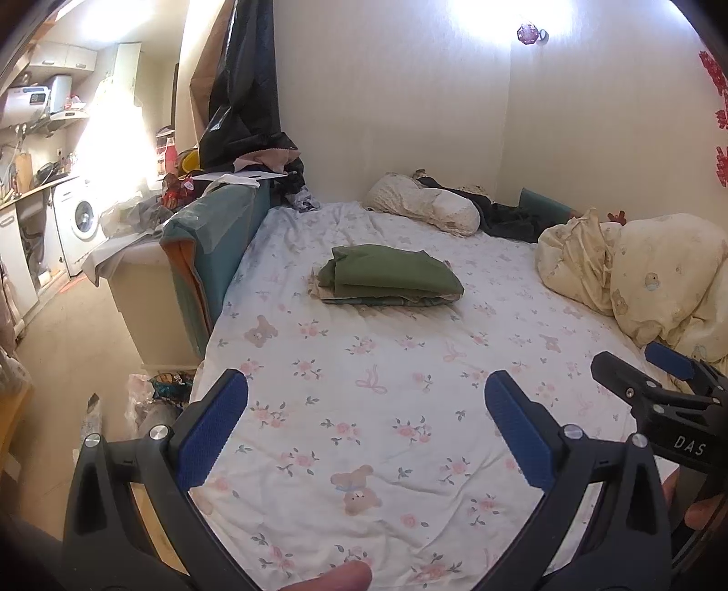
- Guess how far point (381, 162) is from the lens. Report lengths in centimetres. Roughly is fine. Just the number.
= 152
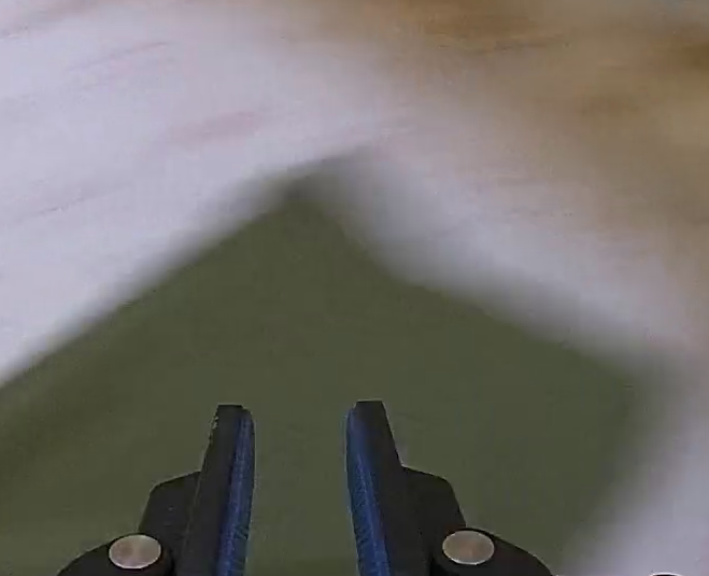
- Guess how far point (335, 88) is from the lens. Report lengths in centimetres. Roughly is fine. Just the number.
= 37
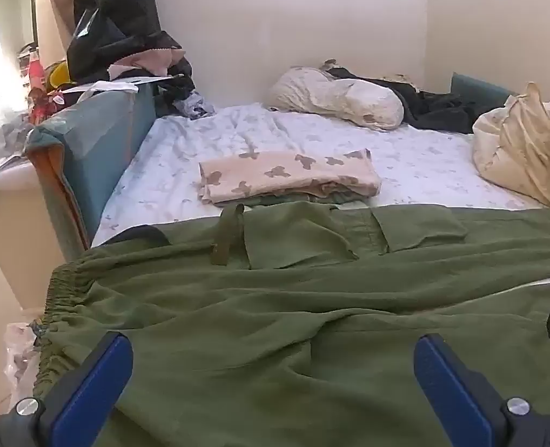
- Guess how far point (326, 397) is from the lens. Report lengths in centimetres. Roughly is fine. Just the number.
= 26
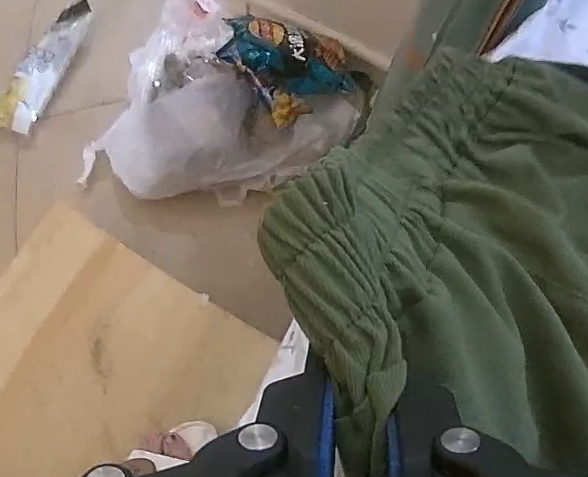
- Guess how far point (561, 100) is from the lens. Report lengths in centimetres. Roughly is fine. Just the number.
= 27
